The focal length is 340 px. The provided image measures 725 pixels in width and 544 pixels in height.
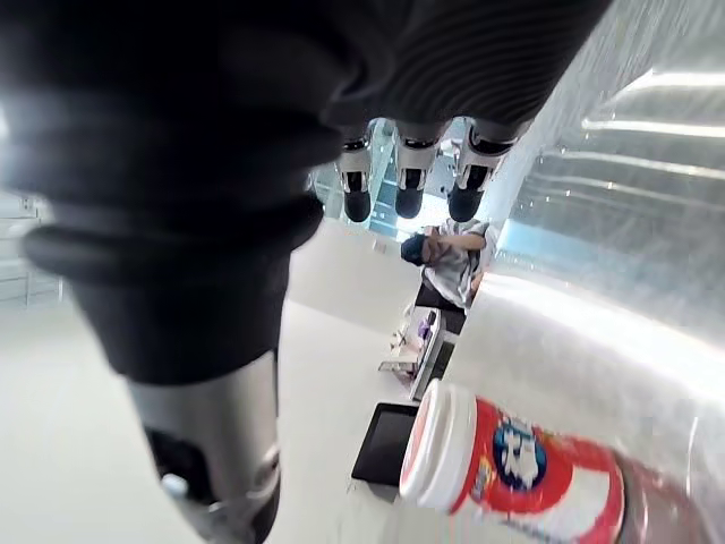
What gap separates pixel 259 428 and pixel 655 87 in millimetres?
366

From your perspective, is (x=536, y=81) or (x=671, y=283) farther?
(x=671, y=283)

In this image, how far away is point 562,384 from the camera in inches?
10.21

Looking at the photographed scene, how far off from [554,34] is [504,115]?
0.082ft

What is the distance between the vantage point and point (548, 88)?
86 mm

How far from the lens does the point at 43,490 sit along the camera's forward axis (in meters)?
1.21

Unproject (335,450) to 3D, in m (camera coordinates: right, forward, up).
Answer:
(-0.090, 1.757, -0.848)

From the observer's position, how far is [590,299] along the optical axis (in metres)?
0.26

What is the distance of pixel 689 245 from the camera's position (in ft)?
0.59

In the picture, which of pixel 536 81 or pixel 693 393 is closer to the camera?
pixel 536 81

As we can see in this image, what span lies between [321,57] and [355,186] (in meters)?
0.13

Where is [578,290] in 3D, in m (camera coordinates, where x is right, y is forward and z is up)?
(0.184, 0.282, -0.005)

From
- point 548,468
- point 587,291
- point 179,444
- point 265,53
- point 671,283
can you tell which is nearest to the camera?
point 265,53

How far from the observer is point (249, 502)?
0.07 meters

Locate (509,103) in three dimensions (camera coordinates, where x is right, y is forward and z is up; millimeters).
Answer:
(40, 88, 46)

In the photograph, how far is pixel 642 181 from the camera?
0.793 ft

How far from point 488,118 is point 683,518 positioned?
0.559 ft

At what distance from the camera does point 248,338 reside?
0.204 ft

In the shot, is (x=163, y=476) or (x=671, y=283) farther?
(x=671, y=283)

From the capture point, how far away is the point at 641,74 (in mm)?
294

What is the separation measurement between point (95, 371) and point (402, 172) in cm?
218.1

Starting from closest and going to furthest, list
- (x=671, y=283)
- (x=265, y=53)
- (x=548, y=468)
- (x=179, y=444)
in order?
(x=265, y=53) < (x=179, y=444) < (x=548, y=468) < (x=671, y=283)

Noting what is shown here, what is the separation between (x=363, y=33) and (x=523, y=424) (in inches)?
6.19
